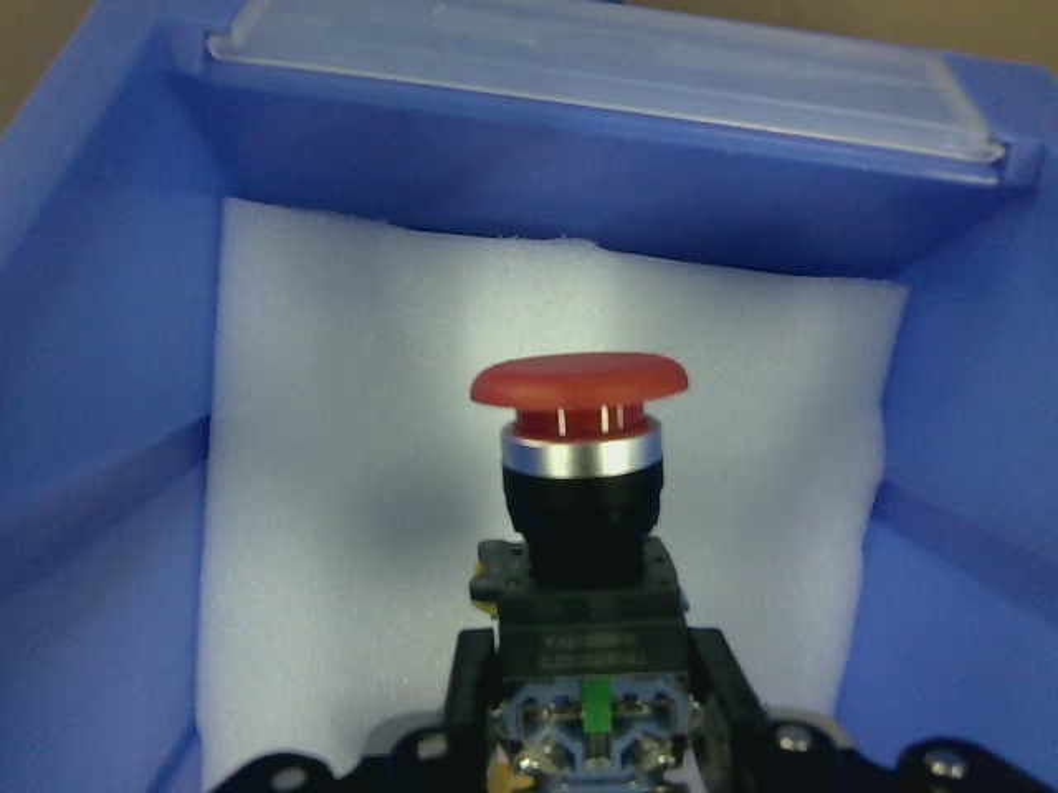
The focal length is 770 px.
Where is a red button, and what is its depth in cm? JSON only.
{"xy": [579, 395], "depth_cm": 13.0}
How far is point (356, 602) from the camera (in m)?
0.203
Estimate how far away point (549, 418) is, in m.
0.133
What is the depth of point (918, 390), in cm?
19.3
